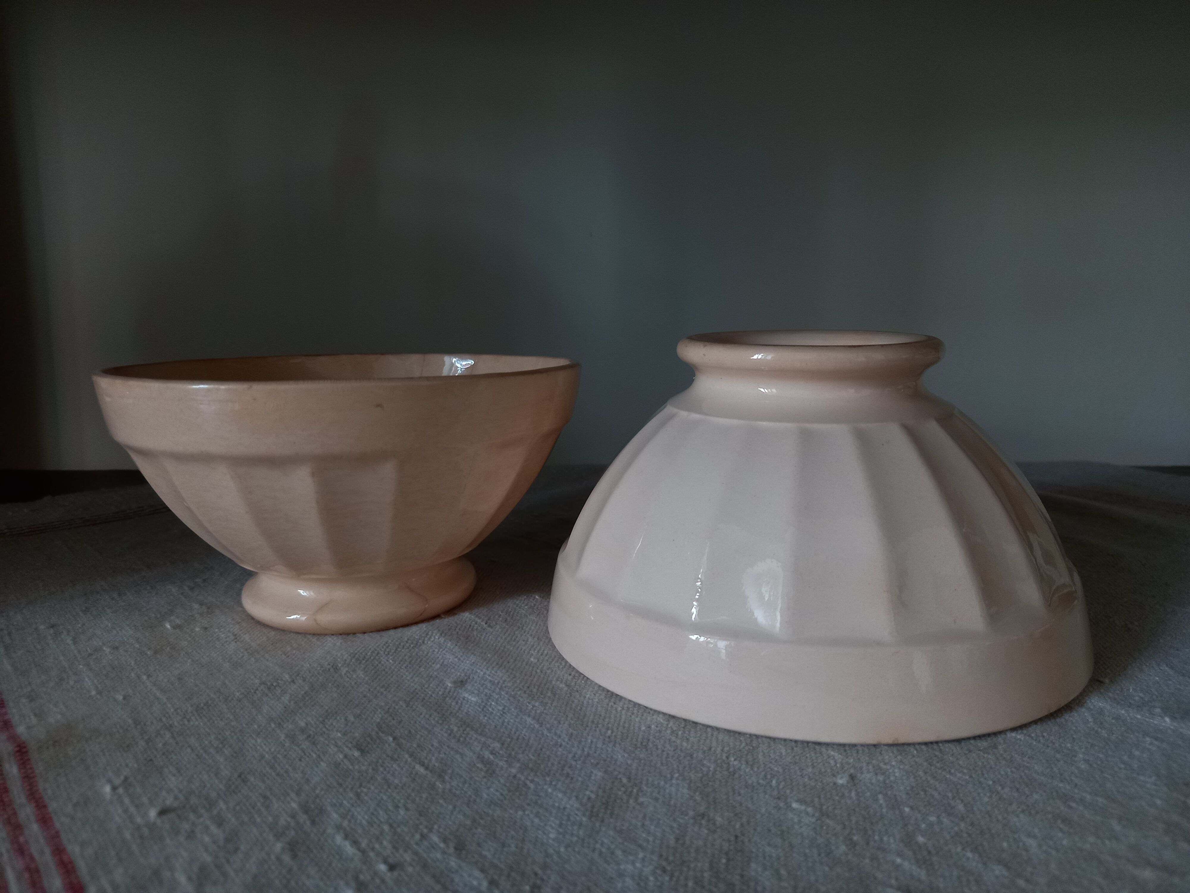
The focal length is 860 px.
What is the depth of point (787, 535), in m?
0.20
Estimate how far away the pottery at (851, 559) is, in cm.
23.5
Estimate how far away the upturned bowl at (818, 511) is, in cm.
23.5
